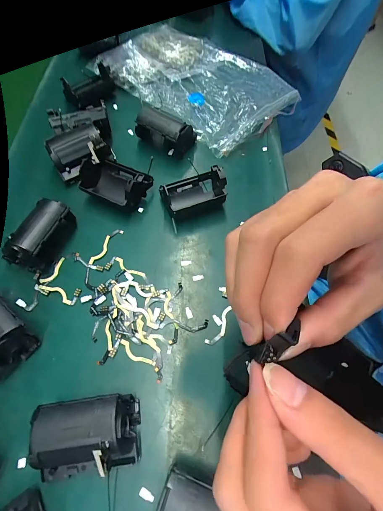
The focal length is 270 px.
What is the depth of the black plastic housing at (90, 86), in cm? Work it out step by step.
Endpoints: (64, 97), (112, 78)
Real size ≈ 7.6 cm
Size in pixels = √((112 - 64)² + (97 - 78)²) = 52 px
Distance = focal length · real size / size in pixels = 270 · 7.6 / 52 = 39.5 cm
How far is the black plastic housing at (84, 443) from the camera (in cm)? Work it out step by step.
Endpoints: (29, 440), (140, 440)
Real size ≈ 8.4 cm
Size in pixels = 140 - 29 = 111 px
Distance = focal length · real size / size in pixels = 270 · 8.4 / 111 = 20.4 cm
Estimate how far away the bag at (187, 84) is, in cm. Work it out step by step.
Endpoints: (98, 57), (300, 98)
Real size ≈ 31.9 cm
Size in pixels = √((300 - 98)² + (98 - 57)²) = 206 px
Distance = focal length · real size / size in pixels = 270 · 31.9 / 206 = 41.8 cm
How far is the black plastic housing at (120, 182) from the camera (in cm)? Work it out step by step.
Endpoints: (80, 169), (146, 196)
Real size ≈ 8.4 cm
Size in pixels = √((146 - 80)² + (196 - 169)²) = 71 px
Distance = focal length · real size / size in pixels = 270 · 8.4 / 71 = 31.9 cm
